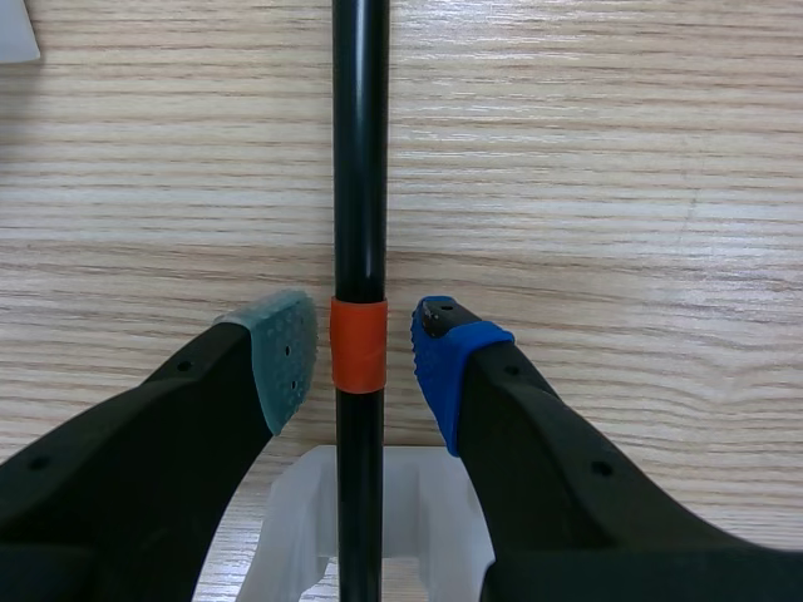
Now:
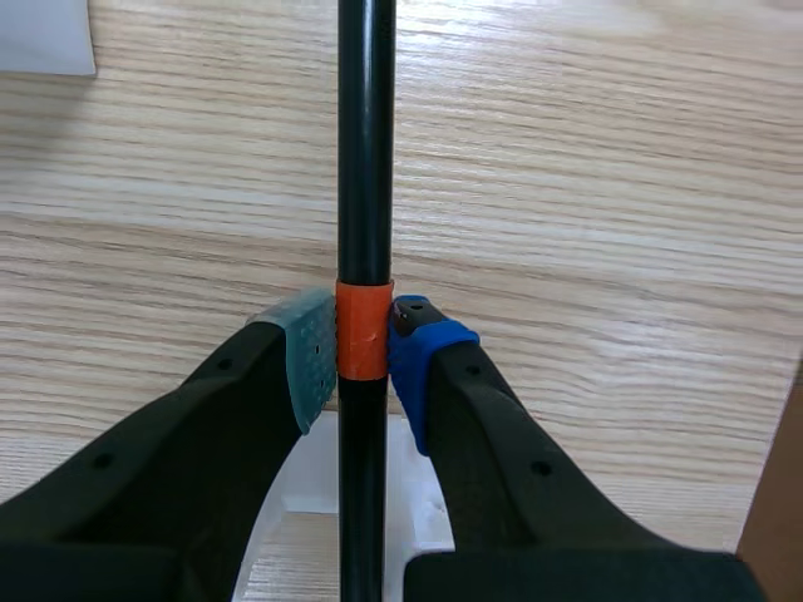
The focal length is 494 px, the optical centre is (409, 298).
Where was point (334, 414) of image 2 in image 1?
hidden
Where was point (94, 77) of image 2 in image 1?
[41, 62]
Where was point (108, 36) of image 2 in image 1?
[48, 6]
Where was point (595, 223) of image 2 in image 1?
[708, 195]
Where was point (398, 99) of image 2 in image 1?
[425, 49]
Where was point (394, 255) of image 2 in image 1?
[434, 256]
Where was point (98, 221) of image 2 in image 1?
[76, 241]
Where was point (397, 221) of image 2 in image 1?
[435, 213]
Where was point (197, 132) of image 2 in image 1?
[174, 120]
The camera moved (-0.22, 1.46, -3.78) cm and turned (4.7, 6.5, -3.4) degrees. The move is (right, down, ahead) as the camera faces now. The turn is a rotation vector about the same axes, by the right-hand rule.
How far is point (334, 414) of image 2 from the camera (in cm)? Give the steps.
Match in image 1: hidden, so can't triangulate
Depth by eye ~ 18.0 cm
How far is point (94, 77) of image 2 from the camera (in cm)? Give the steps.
Match in image 1: (41, 62)
Lens distortion: small
Without the rotation = (41, 62) rotated by (-4.7, -6.5, 3.4) degrees = (-22, 67)
Shift in x = -22 - 94 = -116 px
Pixels from centre = -22 - 409 = -431 px
Depth = (focal length * move right - pixels from centre * move ahead) / shift = (494 * (-0.22) - (-431) * (-3.78)) / (-116) = (-108.68 - 1629.18) / (-116) = -1737.86 / (-116) = 15.0 cm
